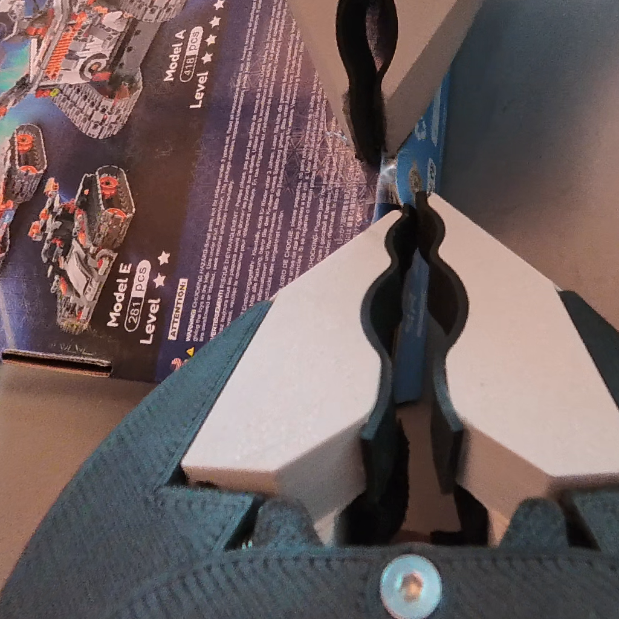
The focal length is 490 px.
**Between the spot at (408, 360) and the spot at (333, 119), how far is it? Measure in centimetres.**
8cm

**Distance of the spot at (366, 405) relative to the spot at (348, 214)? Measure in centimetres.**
8cm

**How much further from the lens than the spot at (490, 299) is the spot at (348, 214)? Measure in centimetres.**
6cm

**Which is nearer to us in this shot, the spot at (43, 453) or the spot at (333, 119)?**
The spot at (333, 119)

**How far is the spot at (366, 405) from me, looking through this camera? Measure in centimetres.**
7cm

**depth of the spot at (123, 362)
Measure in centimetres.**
18cm

